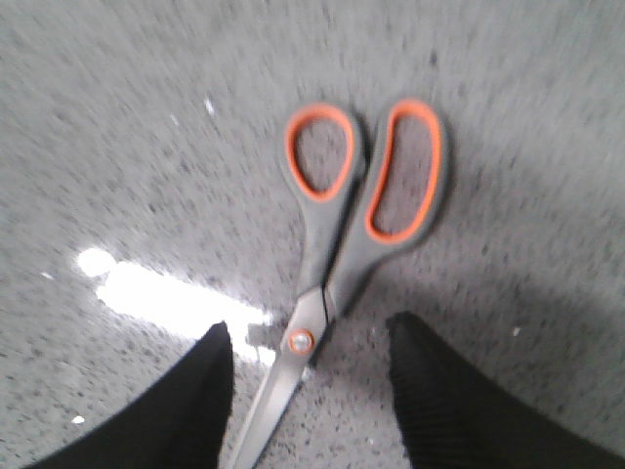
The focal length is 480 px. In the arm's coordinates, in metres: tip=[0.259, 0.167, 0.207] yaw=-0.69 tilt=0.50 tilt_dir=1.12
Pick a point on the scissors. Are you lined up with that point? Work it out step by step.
Scissors: at (346, 244)
Going straight down, the gripper lands at: (345, 322)
Offset right in the image: about 0.002 m
Offset up in the image: about 0.034 m
Image right, in the arm's axes = (cos(yaw), sin(yaw)) = (cos(-0.69), sin(-0.69)) = (0.771, -0.637)
Image up, in the arm's axes = (-sin(yaw), cos(yaw)) = (0.637, 0.771)
Move = offset right * image right + offset up * image up = 0.002 * (0.771, -0.637) + 0.034 * (0.637, 0.771) = (0.023, 0.025) m
New position = tip + move = (0.259, 0.167) + (0.023, 0.025) = (0.282, 0.192) m
Length of the move = sqrt(0.023^2 + 0.025^2) = 0.034 m
Lined up (within 0.02 m)? 0.034 >= 0.02, so no
